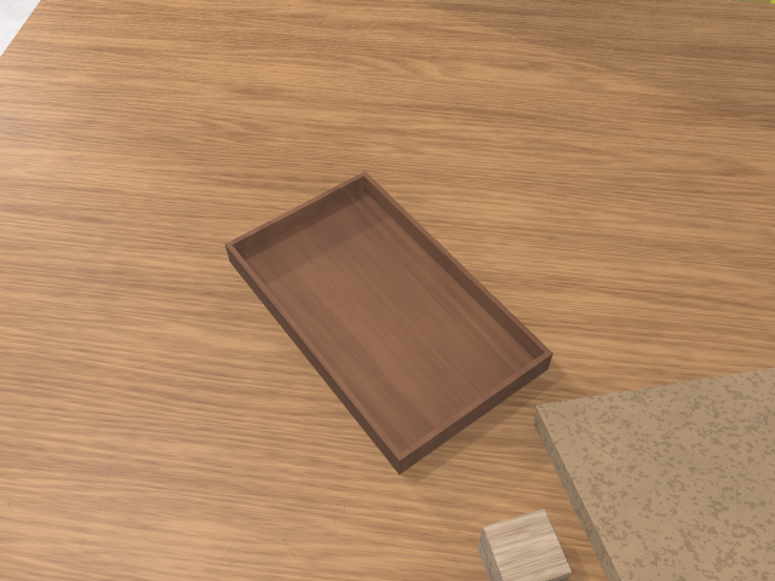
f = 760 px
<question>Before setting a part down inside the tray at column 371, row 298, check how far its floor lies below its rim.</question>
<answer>1.5 centimeters.</answer>
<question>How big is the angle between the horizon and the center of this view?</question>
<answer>53°.</answer>
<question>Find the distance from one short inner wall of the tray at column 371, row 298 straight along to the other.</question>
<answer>17.8 centimeters.</answer>
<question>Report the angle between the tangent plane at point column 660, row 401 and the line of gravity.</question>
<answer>69°.</answer>
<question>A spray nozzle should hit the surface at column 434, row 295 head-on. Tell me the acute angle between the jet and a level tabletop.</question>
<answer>90°.</answer>
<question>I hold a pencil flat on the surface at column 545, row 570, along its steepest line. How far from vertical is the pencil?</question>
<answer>90°.</answer>
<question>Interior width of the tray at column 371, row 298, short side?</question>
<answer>10.3 centimeters.</answer>
